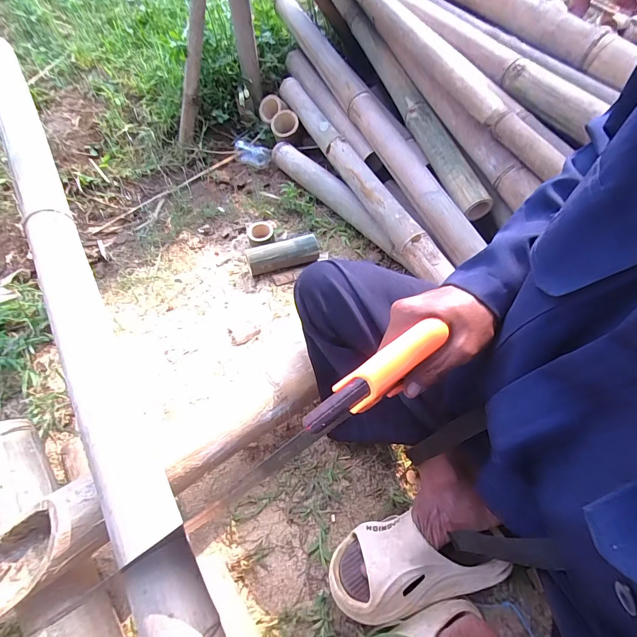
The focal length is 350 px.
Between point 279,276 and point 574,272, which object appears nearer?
point 574,272

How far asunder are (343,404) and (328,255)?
60.1 cm

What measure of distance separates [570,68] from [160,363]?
3.125 feet

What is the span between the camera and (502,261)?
0.300 metres

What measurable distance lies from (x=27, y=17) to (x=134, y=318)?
1237 mm

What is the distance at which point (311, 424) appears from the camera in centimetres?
30.1

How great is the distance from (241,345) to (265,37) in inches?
38.29

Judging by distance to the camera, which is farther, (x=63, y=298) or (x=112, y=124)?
(x=112, y=124)

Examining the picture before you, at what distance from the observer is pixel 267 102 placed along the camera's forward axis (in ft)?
3.297

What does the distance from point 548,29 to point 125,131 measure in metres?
1.058

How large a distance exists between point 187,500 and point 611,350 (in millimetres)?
588

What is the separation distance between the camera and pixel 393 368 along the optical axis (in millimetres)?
293

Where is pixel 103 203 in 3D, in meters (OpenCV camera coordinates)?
(-0.565, -0.303, 0.911)

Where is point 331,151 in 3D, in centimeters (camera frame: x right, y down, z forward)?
(3.3, -43.2, 89.6)

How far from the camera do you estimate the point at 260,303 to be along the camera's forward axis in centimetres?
77.2

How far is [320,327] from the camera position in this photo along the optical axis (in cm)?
50.6

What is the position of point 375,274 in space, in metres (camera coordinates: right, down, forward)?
(0.081, -0.063, 0.494)

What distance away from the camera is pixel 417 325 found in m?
0.295

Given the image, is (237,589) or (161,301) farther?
(161,301)

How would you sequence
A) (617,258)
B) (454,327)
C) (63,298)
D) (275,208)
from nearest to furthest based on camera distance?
(617,258) → (454,327) → (63,298) → (275,208)

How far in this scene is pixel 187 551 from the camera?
14.03 inches

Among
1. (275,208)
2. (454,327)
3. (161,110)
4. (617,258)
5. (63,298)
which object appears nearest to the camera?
(617,258)

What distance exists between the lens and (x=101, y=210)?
896 millimetres
